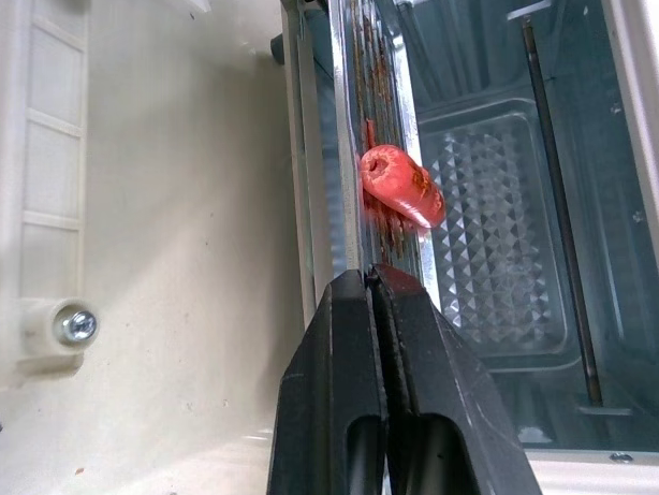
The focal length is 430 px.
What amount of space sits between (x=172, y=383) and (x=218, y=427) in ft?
0.124

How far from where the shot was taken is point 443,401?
58 millimetres

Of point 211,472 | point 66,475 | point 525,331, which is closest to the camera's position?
point 66,475

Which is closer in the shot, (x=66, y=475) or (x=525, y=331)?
(x=66, y=475)

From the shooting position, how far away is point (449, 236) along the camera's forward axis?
410 millimetres

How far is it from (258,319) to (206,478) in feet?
0.280

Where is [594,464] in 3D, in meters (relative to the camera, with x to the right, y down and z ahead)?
(0.108, 0.089, 0.171)

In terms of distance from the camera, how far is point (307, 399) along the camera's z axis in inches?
2.38

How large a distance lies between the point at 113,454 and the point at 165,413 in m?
0.028

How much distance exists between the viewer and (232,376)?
0.717ft

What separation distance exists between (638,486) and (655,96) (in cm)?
15.3

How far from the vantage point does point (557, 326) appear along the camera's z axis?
35.2 centimetres

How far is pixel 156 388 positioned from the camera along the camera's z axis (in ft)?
0.565

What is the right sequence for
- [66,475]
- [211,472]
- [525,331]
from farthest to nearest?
1. [525,331]
2. [211,472]
3. [66,475]

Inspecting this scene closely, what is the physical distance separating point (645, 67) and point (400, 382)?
0.181 m

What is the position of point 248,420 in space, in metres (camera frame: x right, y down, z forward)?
(-0.043, 0.091, 0.223)

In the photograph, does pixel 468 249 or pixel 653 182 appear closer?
pixel 653 182

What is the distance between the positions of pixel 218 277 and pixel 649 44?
0.216 meters

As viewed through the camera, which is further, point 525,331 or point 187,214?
point 525,331

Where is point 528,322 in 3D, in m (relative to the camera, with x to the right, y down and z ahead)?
(0.173, 0.066, 0.367)

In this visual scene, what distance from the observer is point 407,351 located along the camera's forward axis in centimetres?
6.4

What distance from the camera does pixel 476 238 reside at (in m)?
0.406

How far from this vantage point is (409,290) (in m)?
0.077
